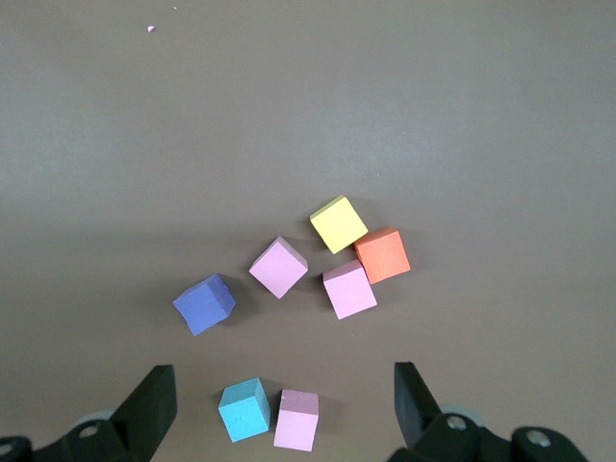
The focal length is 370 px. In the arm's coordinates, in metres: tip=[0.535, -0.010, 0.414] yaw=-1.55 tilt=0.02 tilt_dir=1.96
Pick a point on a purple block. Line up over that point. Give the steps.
Purple block: at (206, 303)
Spot straight below the gripper: (306, 237)
Offset right in the picture ≈ -0.142 m
Offset up in the picture ≈ -0.084 m
Picture right, in the arm's axes = (cos(yaw), sin(yaw)) = (cos(-1.55), sin(-1.55)) = (0.021, -1.000)
Picture up, in the arm's axes = (-sin(yaw), cos(yaw)) = (1.000, 0.021)
Move = offset right × picture right + offset up × picture up = -0.142 × (0.021, -1.000) + (-0.084) × (1.000, 0.021) = (-0.087, 0.140) m
Target = tip + move = (0.535, -0.010) + (-0.087, 0.140) = (0.448, 0.130) m
Distance to move = √((-0.087)² + 0.140²) = 0.165 m
Already lined up (within 0.02 m)? 0.165 ≥ 0.02, so no
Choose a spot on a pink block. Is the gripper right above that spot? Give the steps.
Pink block: at (347, 286)
Spot straight below the gripper: (306, 237)
Offset right in the picture ≈ 0.059 m
Offset up in the picture ≈ -0.061 m
Picture right, in the arm's axes = (cos(yaw), sin(yaw)) = (cos(-1.55), sin(-1.55)) = (0.021, -1.000)
Picture up, in the arm's axes = (-sin(yaw), cos(yaw)) = (1.000, 0.021)
Move = offset right × picture right + offset up × picture up = 0.059 × (0.021, -1.000) + (-0.061) × (1.000, 0.021) = (-0.060, -0.060) m
Target = tip + move = (0.535, -0.010) + (-0.060, -0.060) = (0.475, -0.070) m
Distance to move = √((-0.060)² + (-0.060)²) = 0.085 m
Lined up (within 0.02 m)? 0.085 ≥ 0.02, so no
